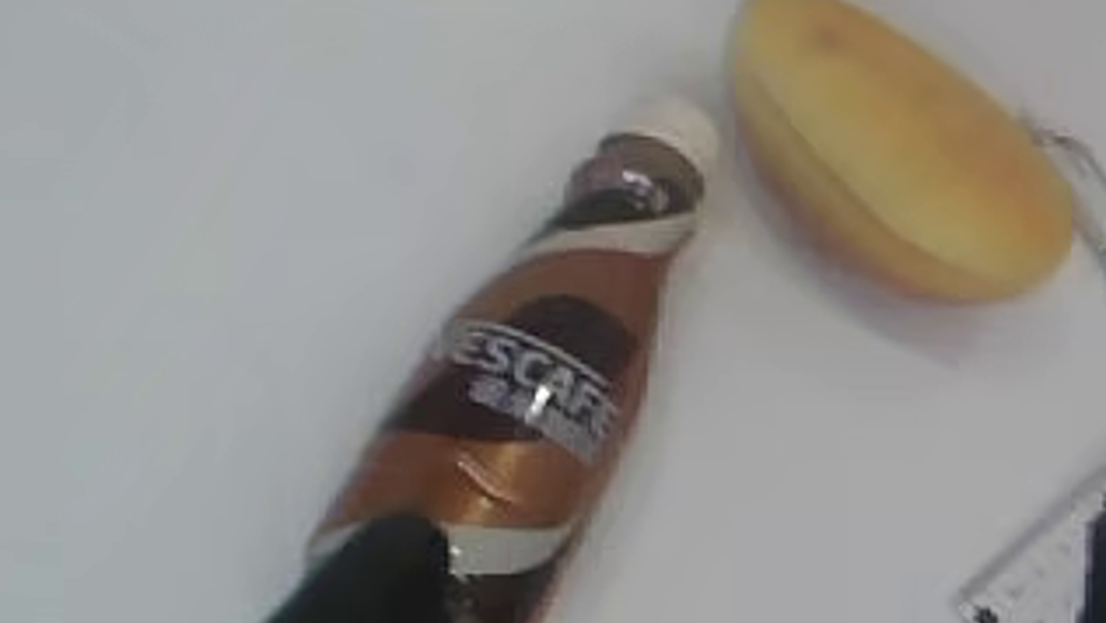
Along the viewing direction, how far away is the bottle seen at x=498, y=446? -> 40.2 cm.
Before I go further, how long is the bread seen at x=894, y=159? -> 10.9 cm.
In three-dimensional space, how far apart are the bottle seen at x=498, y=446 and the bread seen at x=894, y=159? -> 13.4 cm.
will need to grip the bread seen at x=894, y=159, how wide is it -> 6.1 cm.
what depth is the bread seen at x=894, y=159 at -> 46.2 cm.
